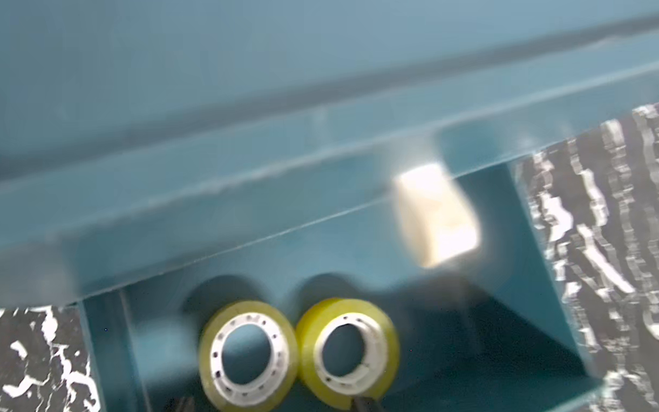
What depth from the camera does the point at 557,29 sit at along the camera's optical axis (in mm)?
68

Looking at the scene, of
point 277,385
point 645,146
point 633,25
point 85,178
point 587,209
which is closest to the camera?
point 85,178

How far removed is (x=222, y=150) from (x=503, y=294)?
0.190m

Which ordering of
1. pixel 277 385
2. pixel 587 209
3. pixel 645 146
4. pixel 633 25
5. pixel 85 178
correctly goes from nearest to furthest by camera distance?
pixel 85 178 → pixel 633 25 → pixel 277 385 → pixel 587 209 → pixel 645 146

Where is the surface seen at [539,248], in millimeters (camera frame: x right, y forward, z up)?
(90, 176, -18)

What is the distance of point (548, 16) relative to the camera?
68 mm

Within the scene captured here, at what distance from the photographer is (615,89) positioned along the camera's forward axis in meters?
0.076

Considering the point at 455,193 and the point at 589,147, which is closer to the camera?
the point at 455,193

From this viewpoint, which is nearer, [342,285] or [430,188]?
[430,188]

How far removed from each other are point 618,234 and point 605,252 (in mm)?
27

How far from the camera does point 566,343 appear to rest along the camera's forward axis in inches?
6.80

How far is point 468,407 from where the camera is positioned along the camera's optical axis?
0.545ft

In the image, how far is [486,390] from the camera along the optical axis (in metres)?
0.177

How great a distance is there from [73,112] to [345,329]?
16.7cm

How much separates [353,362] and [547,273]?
3.74 inches

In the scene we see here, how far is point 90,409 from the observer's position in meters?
0.202

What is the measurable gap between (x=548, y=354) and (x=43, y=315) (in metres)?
0.278

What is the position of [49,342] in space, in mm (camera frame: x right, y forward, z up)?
(-175, 201, -80)

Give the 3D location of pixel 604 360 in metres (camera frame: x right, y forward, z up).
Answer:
(0.233, 0.353, -0.126)

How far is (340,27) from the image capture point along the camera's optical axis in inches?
2.10

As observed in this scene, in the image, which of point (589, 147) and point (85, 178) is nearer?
point (85, 178)

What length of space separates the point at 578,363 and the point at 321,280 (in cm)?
11.3

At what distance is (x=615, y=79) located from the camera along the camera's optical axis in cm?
6.9
